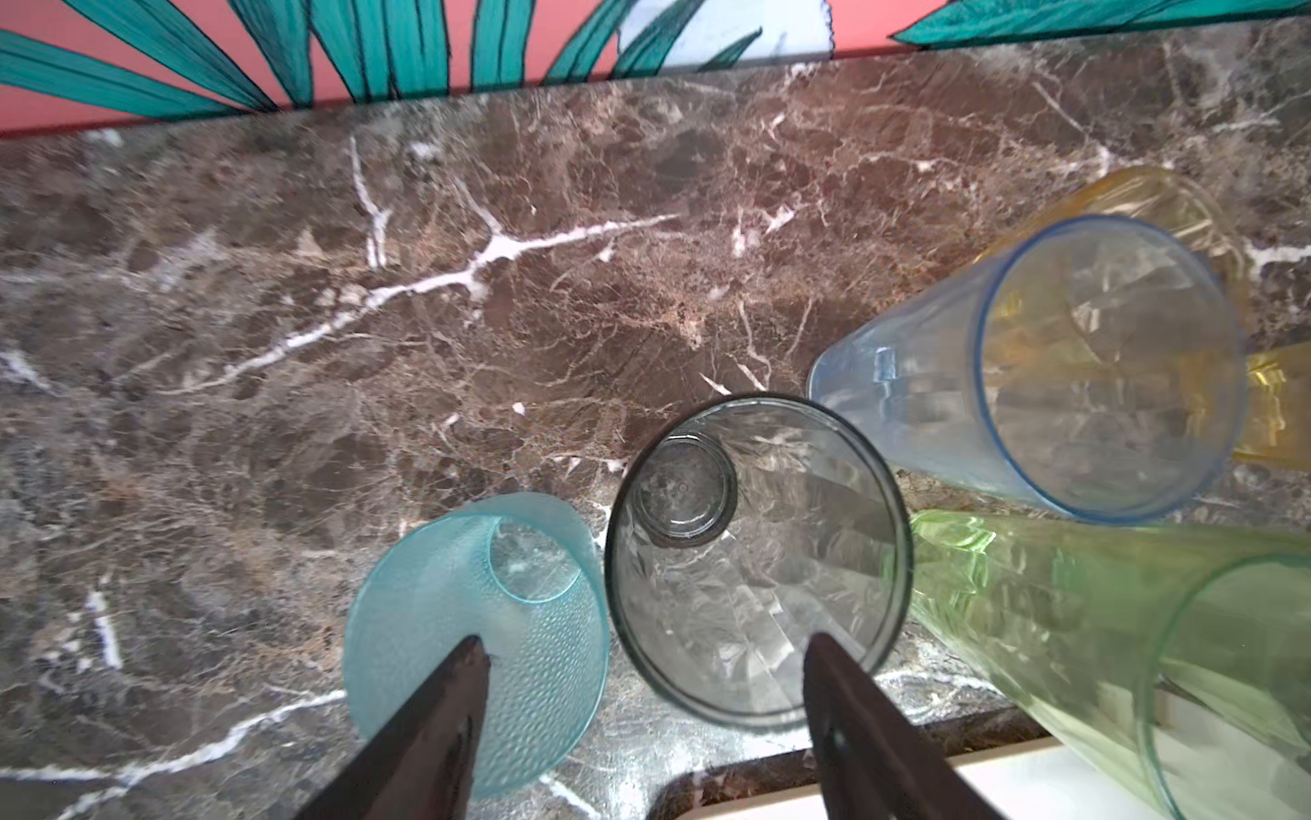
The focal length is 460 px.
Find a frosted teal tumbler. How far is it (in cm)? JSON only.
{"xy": [530, 553], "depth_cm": 25.0}
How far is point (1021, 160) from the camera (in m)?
0.280
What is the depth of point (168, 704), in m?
0.237
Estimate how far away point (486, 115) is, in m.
0.263
